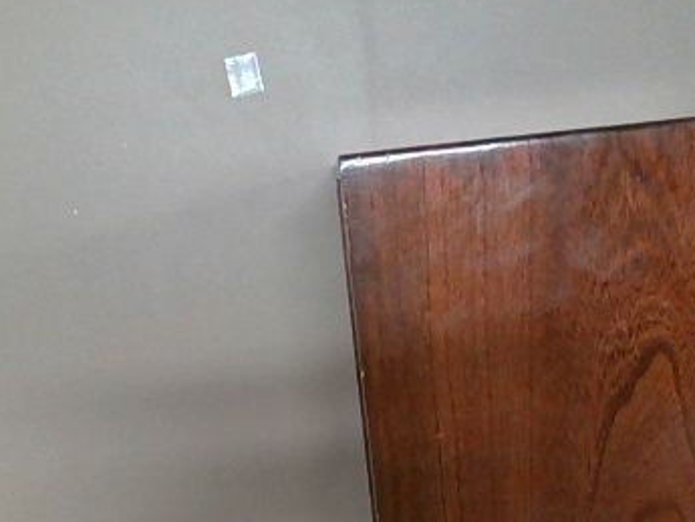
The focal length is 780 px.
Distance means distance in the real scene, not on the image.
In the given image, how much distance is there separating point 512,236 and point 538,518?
0.154 m

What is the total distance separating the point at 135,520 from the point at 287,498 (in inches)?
4.96

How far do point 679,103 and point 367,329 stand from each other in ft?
1.160

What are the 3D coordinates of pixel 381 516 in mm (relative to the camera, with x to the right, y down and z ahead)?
(18, 139, 417)

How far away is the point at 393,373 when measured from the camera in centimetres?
41.0

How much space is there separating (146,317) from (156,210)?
0.084 metres

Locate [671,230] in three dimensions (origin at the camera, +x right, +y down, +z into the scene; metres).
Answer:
(0.167, -0.015, 0.407)

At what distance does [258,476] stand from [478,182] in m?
0.341

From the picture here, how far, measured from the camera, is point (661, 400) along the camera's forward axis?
1.361ft

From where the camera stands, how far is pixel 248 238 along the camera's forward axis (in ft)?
1.998

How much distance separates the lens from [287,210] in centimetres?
60.8

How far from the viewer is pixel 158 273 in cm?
60.9

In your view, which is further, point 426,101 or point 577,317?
point 426,101

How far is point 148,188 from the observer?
60.3 centimetres

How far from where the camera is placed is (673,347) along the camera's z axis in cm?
41.2

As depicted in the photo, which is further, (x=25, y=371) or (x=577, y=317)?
(x=25, y=371)

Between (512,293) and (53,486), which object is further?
(53,486)

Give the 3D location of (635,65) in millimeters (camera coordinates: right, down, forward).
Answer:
(219, -148, 607)

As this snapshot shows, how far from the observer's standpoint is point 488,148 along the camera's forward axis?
40.1 centimetres

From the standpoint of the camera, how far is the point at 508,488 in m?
0.417

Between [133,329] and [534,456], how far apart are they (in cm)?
33.7
